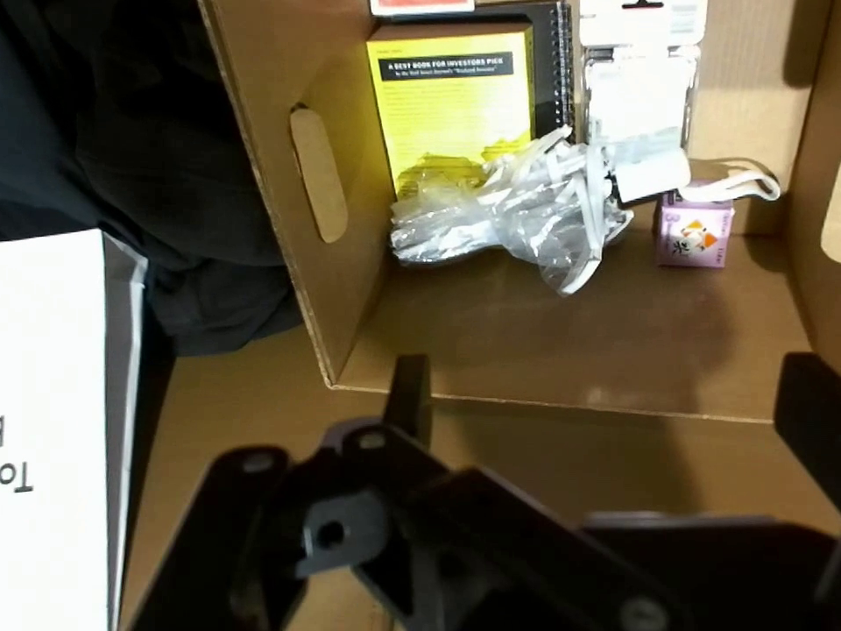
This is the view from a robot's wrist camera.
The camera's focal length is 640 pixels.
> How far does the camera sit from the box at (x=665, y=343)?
roughly 54.4 cm
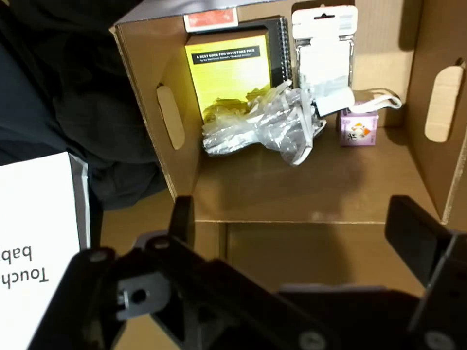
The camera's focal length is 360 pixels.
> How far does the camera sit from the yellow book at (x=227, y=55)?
roughly 62.1 cm
